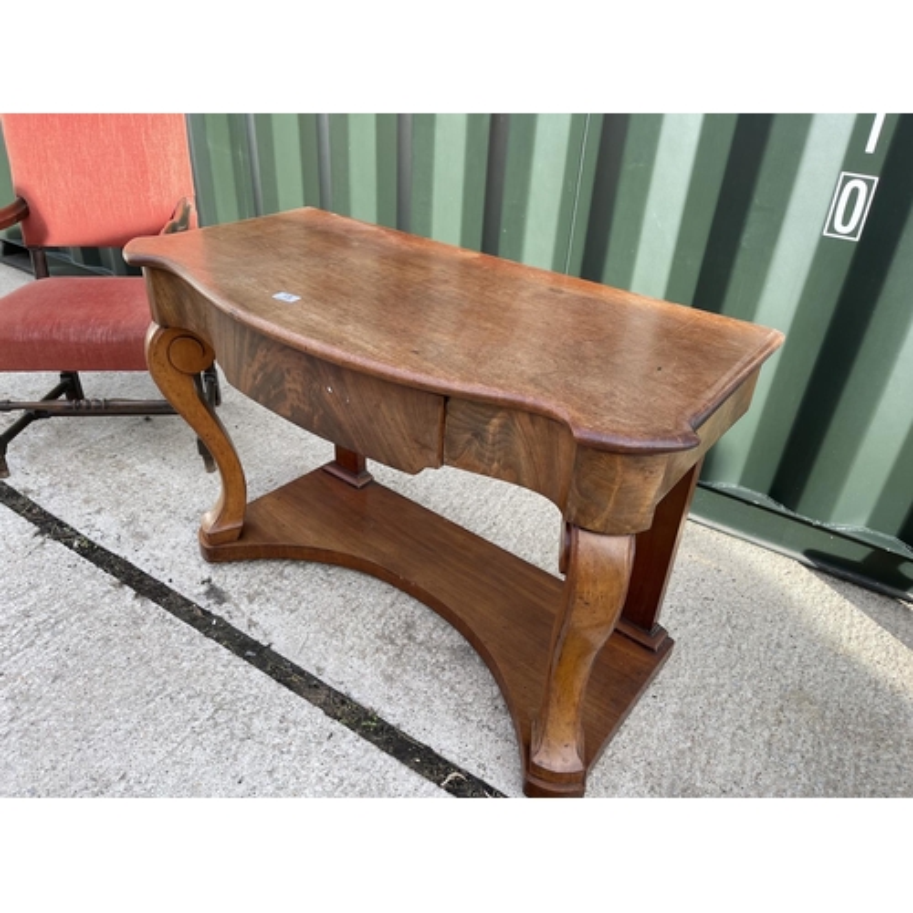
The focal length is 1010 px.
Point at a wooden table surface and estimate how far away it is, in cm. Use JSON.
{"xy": [473, 324], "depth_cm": 164.7}
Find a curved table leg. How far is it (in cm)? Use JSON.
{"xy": [576, 658], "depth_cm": 159.4}
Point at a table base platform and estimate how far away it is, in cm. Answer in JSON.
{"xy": [453, 592], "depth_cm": 210.2}
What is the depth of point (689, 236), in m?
2.30
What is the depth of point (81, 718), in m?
1.86
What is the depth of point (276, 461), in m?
2.68
